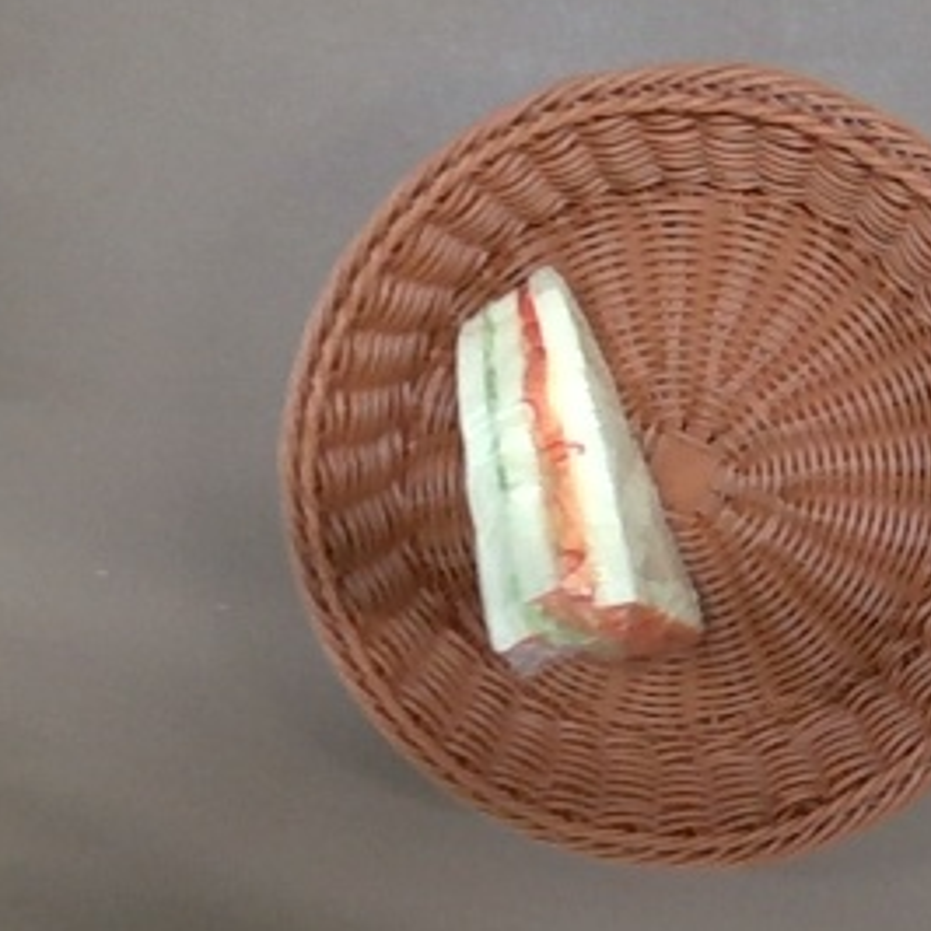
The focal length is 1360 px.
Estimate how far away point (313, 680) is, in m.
0.58
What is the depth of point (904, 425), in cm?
52.1
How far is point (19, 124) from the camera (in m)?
0.54
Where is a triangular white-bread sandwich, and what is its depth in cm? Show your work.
Pixel: (579, 572)
Endpoints: (469, 510), (636, 448)
Apparent size = √((636 - 469)² + (510 - 448)²) = 178 px
Physical size ≈ 6.2 cm
Distance = focal length × physical size / apparent size = 1360 × 6.2 / 178 = 47.4 cm
